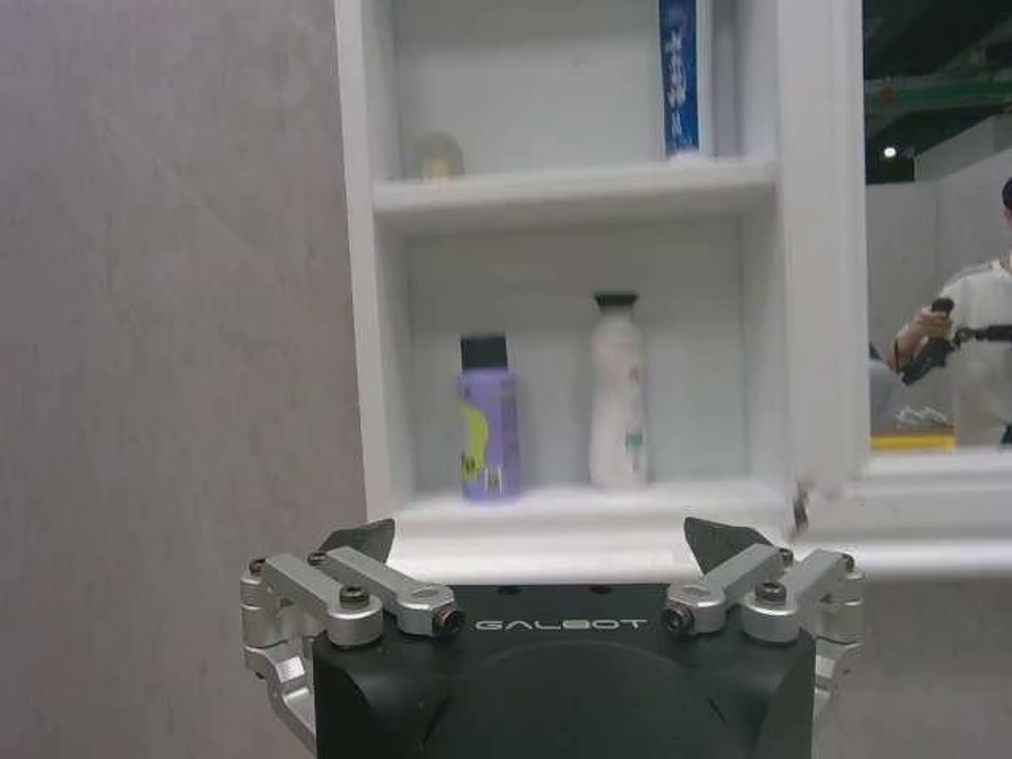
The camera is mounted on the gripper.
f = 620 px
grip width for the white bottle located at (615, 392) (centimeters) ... 4
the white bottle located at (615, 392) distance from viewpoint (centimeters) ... 45
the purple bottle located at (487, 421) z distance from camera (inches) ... 17
